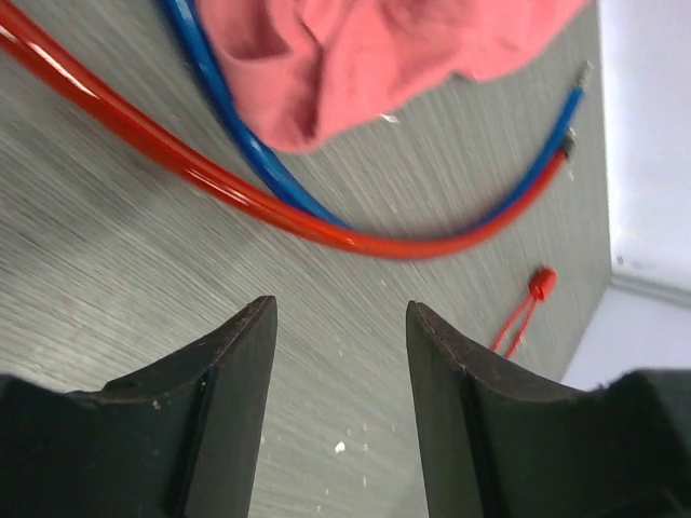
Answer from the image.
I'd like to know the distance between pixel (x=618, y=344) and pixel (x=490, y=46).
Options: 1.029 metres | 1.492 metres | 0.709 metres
0.709 metres

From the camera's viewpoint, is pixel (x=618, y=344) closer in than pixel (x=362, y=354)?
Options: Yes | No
No

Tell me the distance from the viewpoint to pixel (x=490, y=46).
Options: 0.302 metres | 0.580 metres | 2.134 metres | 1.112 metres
0.302 metres

